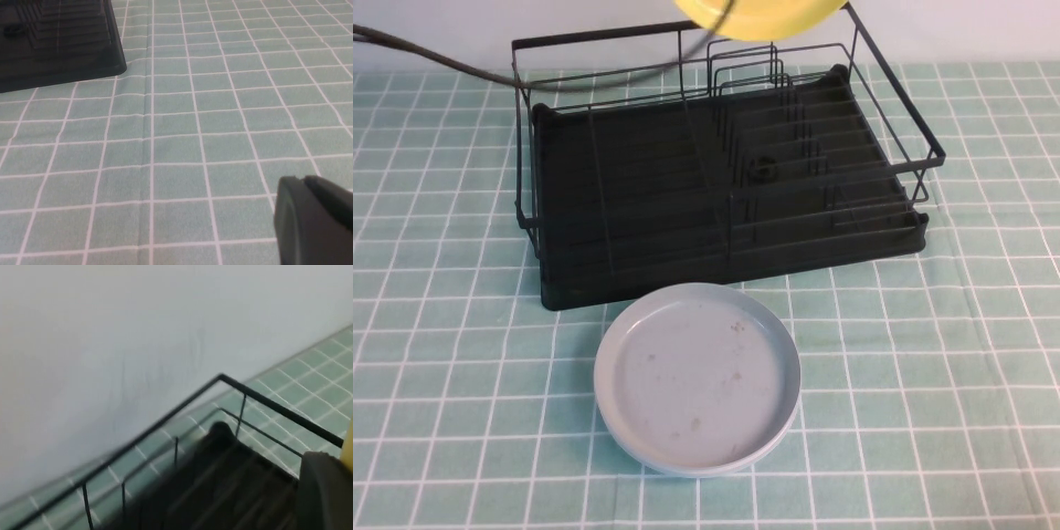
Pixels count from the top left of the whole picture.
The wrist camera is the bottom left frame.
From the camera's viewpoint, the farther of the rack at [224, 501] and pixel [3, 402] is the rack at [224, 501].
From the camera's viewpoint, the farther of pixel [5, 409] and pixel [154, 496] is pixel [154, 496].
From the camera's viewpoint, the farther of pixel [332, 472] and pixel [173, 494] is pixel [173, 494].
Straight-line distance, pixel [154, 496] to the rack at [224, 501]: 82 millimetres.
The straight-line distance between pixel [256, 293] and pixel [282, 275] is 47 millimetres.
